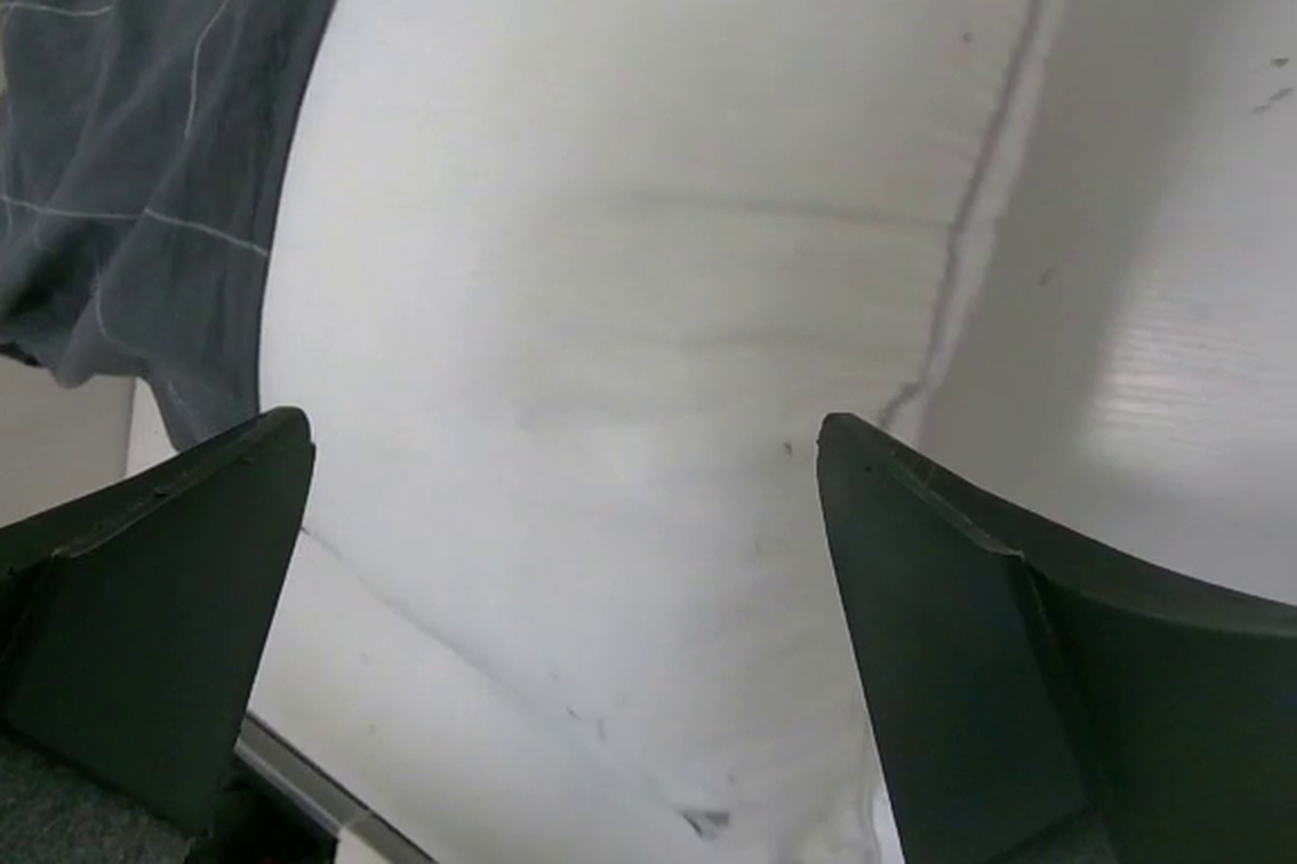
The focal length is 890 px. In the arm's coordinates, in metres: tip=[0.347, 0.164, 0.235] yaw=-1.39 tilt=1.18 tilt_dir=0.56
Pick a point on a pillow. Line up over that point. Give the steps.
Pillow: at (666, 235)
Where the gripper would land: (1000, 444)
Gap right in the picture ~ -0.023 m
Gap up in the picture ~ 0.049 m
Picture right, in the arm's axes = (cos(yaw), sin(yaw)) = (cos(-1.39), sin(-1.39)) = (0.180, -0.984)
Picture up, in the arm's axes = (-sin(yaw), cos(yaw)) = (0.984, 0.180)
Move = gap right * picture right + gap up * picture up = -0.023 * (0.180, -0.984) + 0.049 * (0.984, 0.180) = (0.044, 0.031) m
Goal = tip + move = (0.347, 0.164) + (0.044, 0.031) = (0.391, 0.195) m
Length of the move = sqrt(0.044**2 + 0.031**2) = 0.054 m
Lined up already (within 0.02 m)? 0.054 >= 0.02, so no
